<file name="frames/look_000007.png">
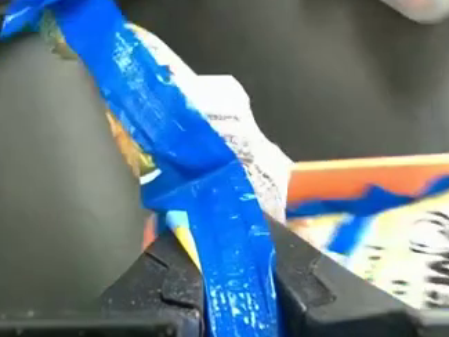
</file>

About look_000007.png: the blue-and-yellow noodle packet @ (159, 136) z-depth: 8.5 cm
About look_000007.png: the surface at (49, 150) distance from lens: 35.7 cm
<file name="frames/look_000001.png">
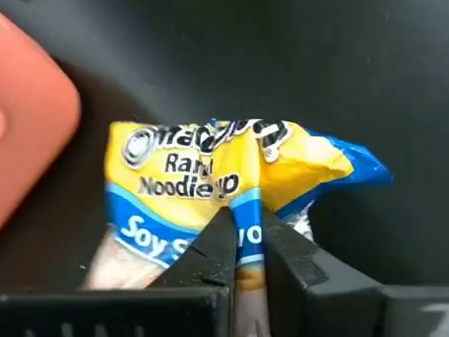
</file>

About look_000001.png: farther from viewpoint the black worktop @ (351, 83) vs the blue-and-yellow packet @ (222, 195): the black worktop
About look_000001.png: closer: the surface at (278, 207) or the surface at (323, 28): the surface at (278, 207)
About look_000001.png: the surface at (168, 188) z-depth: 11.9 cm
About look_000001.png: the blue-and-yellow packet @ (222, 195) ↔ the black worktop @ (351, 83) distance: 9.3 cm
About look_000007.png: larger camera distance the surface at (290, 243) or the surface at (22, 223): the surface at (22, 223)
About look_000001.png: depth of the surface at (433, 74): 14.0 cm
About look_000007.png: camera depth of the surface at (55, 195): 32.9 cm
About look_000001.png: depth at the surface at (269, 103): 16.9 cm
